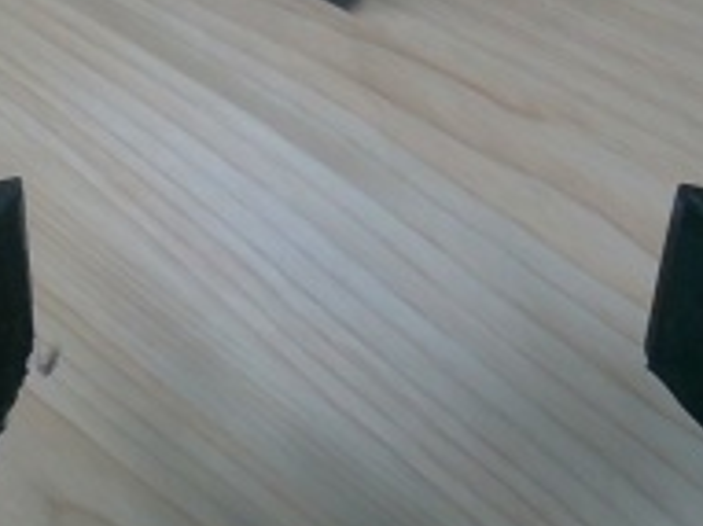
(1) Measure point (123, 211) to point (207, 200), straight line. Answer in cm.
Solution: 1.9 cm
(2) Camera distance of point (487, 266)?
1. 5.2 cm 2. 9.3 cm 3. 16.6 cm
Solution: 3. 16.6 cm
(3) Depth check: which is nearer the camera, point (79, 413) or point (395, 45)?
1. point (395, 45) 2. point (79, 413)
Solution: 2. point (79, 413)
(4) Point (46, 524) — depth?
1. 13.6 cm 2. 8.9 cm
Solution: 1. 13.6 cm
